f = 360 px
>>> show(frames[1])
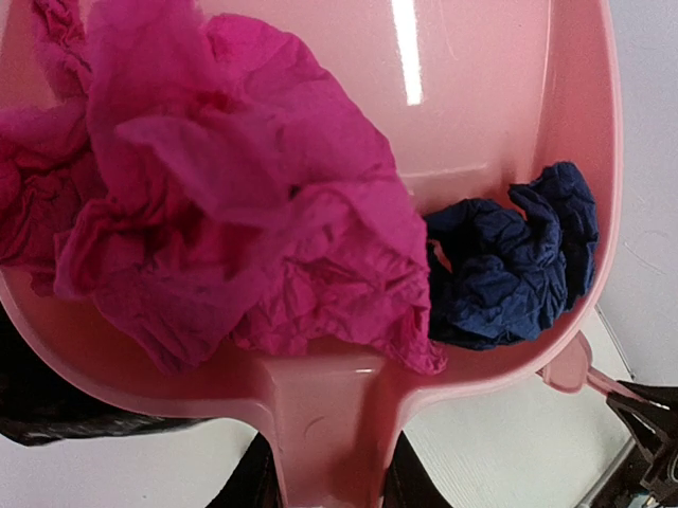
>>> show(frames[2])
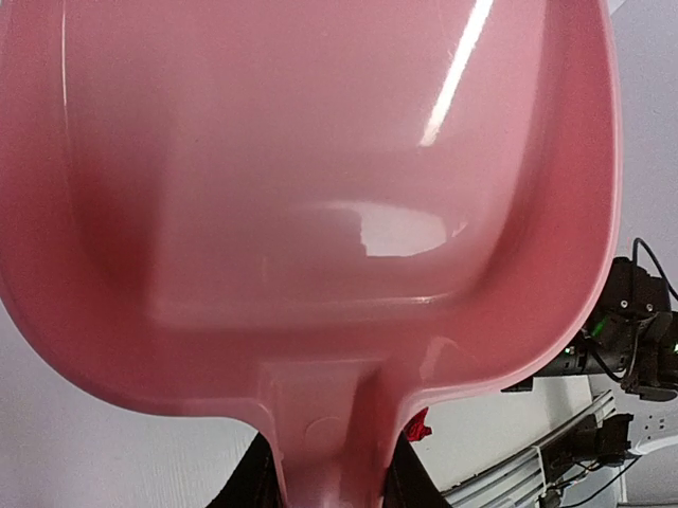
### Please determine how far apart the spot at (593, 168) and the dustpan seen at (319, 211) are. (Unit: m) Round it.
0.07

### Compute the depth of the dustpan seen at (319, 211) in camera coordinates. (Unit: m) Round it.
0.08

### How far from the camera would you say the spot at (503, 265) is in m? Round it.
0.09

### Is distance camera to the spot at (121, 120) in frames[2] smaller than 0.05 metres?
no

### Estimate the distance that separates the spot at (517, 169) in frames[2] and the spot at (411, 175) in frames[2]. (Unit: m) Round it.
0.03

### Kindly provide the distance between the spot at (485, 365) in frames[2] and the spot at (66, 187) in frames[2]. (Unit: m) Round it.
0.11

